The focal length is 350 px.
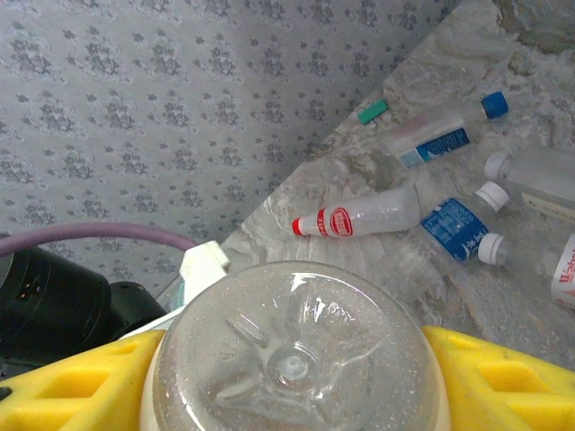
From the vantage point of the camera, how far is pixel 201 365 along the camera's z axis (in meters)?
0.073

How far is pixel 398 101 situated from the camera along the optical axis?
1.940 ft

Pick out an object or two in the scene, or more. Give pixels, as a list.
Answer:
- clear plastic bottle (292, 359)

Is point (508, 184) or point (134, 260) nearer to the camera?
point (508, 184)

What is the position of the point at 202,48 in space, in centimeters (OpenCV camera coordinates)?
(-13.3, -26.0, 53.9)

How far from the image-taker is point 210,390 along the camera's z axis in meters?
0.069

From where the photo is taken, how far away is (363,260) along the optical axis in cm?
49.9

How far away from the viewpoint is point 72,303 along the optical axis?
184 millimetres

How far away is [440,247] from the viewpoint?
435 millimetres

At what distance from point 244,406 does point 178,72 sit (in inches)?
22.51

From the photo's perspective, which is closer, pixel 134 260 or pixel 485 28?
pixel 485 28

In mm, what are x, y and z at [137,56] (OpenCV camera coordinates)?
(-224, -236, 513)

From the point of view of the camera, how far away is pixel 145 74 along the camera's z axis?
0.533 meters

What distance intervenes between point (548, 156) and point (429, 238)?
157mm

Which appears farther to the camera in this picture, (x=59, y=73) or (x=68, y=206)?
(x=68, y=206)

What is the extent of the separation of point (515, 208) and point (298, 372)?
41.8 centimetres

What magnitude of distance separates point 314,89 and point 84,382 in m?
0.646

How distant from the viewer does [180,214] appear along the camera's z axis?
70.8 centimetres
